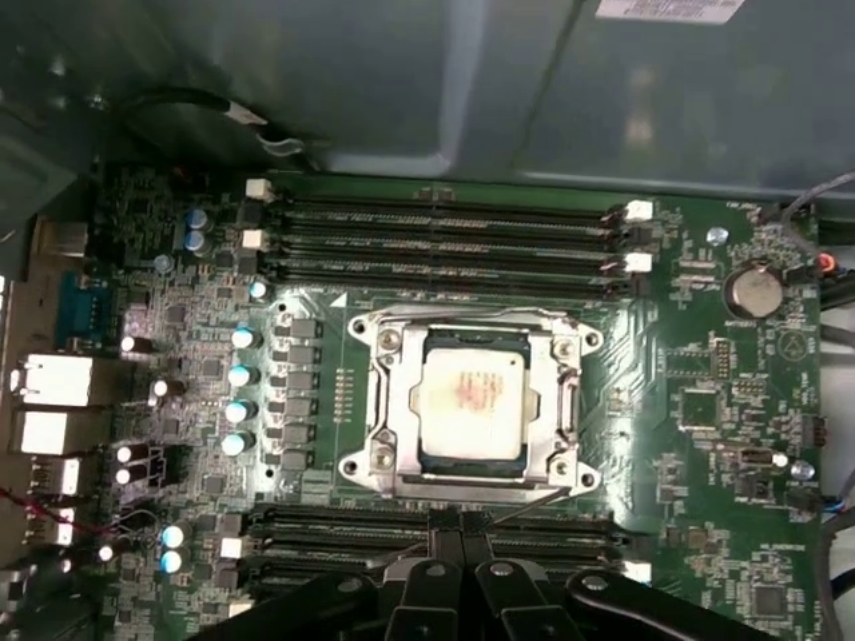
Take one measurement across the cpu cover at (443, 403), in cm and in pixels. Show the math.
Actual size ≈ 8.3 cm
Opposite edges: (368, 402), (579, 407)
Size in the image = √((579 - 368)² + (407 - 402)²) = 211 px
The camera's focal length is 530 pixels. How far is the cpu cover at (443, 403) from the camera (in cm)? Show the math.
Depth = focal length · actual size / size in the image = 530 · 8.3 / 211 = 20.8 cm
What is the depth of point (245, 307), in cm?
21.4
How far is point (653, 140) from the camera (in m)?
0.180
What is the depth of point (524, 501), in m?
0.207
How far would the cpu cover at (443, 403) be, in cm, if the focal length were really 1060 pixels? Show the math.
Depth = focal length · actual size / size in the image = 1060 · 8.3 / 211 = 41.7 cm
